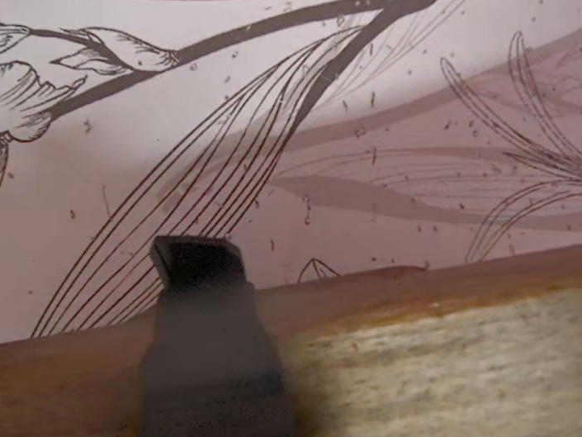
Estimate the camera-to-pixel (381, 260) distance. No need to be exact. 204 millimetres
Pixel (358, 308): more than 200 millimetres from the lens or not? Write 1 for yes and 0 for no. 0
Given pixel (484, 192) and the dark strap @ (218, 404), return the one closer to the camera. the dark strap @ (218, 404)
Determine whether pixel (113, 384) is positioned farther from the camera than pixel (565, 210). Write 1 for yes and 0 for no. 0
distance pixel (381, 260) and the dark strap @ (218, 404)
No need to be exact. 117 millimetres
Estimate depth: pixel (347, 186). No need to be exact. 206 millimetres
